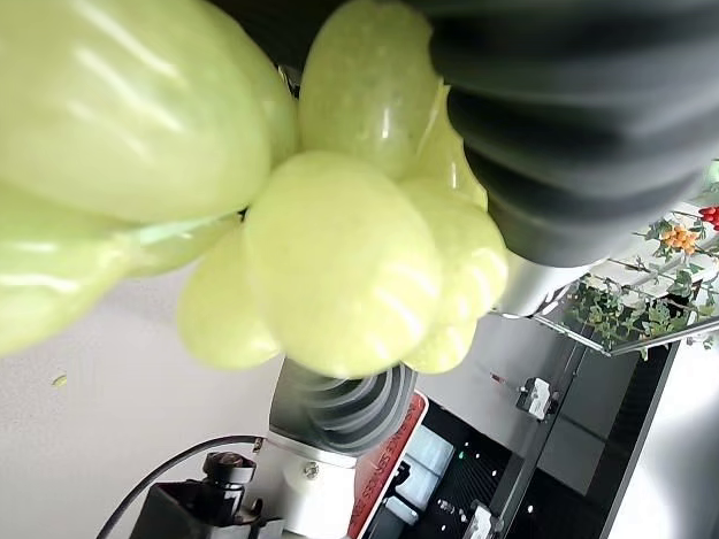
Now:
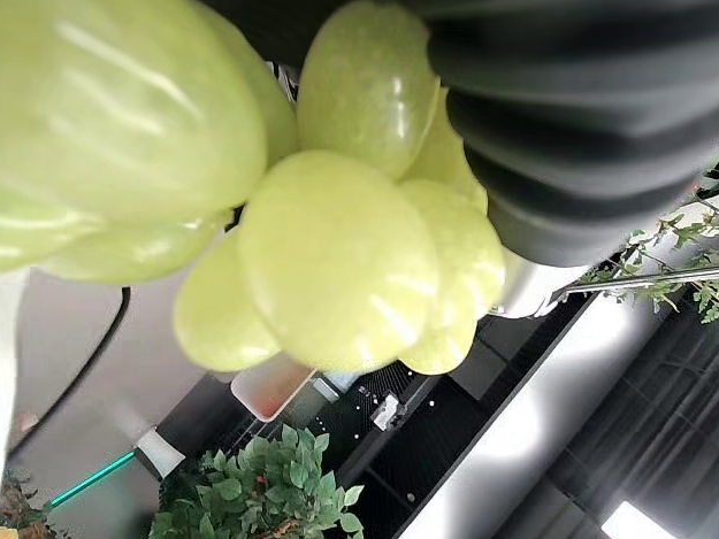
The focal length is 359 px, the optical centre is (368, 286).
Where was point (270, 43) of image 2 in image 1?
on the gripper
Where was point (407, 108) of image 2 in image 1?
moved
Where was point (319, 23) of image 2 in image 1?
on the gripper
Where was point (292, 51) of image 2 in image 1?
on the gripper
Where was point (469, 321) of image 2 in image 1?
on the gripper
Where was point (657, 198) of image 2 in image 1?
on the gripper
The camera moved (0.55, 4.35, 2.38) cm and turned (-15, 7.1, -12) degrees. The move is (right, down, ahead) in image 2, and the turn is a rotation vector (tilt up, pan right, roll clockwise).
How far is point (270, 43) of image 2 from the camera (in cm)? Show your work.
Same point in image 1: it moves with the camera, so can't triangulate
Depth ≈ 10.4 cm
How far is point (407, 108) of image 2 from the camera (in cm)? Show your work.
Same point in image 1: it moved, so can't triangulate
Depth ≈ 6.5 cm
